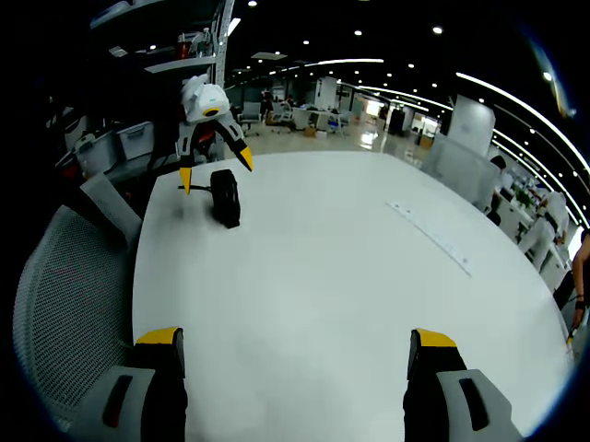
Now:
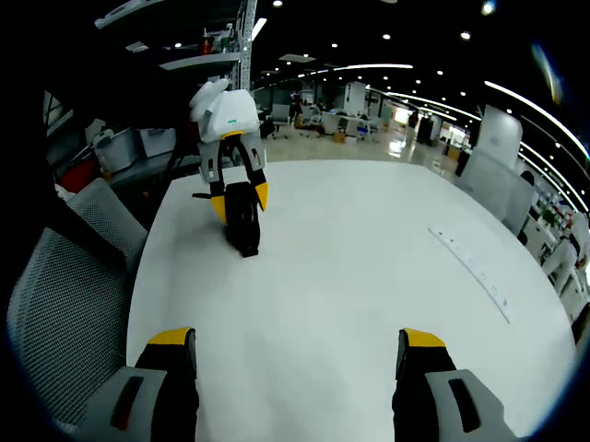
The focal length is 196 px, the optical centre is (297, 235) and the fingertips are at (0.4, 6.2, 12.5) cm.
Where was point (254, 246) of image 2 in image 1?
[236, 218]
